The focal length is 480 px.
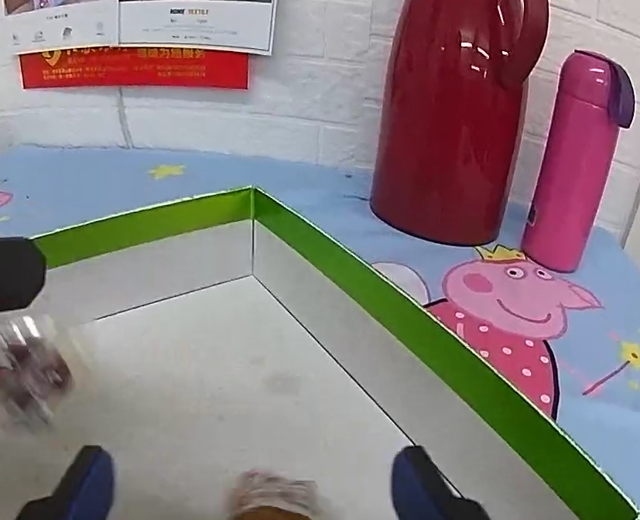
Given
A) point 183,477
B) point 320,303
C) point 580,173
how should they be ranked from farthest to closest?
1. point 580,173
2. point 320,303
3. point 183,477

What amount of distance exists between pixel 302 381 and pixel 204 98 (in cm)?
38.9

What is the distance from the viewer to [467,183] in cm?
37.8

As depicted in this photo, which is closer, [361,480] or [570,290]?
[361,480]

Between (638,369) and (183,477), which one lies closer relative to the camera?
(183,477)

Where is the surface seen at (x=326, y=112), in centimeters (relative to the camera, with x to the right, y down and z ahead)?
(1.0, -15.8, 49.6)

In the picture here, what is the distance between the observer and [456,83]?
0.346m

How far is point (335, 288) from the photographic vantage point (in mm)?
240

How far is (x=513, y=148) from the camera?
14.83 inches

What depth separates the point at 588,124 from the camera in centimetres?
32.0

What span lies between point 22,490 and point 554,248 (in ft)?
1.331

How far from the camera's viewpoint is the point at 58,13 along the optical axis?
46.6 centimetres

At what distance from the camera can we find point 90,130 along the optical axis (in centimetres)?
55.9

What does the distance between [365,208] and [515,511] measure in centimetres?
32.0

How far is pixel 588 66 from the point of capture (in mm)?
307

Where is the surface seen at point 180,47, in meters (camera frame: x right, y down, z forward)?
(-0.143, -0.240, 0.478)

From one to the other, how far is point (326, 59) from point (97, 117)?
296mm

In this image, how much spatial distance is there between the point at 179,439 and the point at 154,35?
44.6 cm

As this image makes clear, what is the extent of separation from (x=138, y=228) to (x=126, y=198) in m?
0.197

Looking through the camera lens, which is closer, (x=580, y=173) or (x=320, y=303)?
(x=320, y=303)

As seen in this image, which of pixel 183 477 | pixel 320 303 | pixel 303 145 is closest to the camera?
pixel 183 477

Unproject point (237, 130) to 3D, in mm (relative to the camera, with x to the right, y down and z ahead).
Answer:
(-90, -149, 525)

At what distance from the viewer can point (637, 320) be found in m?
0.325
